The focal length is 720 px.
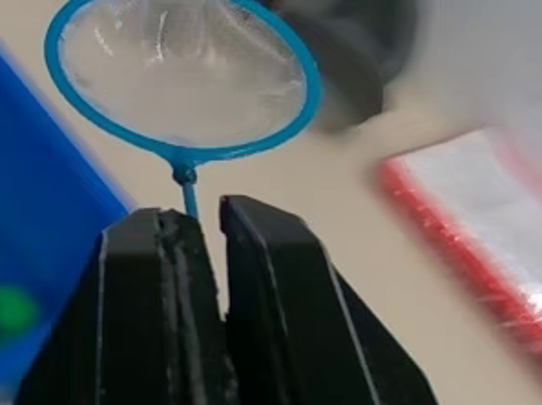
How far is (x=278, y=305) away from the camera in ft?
0.223

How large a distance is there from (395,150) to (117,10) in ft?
1.463

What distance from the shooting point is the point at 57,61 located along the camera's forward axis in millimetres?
173

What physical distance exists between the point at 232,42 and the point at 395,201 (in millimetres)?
367

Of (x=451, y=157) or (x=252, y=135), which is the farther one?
(x=451, y=157)

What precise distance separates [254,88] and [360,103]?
356mm

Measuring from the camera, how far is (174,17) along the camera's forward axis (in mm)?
193

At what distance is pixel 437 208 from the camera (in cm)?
53.3

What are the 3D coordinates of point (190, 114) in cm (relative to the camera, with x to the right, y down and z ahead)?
(-2.0, -2.2, 17.6)

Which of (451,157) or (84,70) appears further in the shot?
(451,157)

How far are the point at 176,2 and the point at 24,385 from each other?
0.496ft

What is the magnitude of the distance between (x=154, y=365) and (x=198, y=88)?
0.129m

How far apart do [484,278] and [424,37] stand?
0.881ft

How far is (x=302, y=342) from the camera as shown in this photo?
0.065 m

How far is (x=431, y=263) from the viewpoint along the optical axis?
1.744ft

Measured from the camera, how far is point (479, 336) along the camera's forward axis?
1.656 feet

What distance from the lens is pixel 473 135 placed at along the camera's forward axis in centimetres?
65.2

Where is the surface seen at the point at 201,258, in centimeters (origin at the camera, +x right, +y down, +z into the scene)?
(-0.8, 0.6, 7.8)

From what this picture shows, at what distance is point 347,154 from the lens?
57.3cm

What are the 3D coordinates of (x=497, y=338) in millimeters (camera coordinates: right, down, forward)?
(152, 93, 513)

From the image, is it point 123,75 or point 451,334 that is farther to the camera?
point 451,334
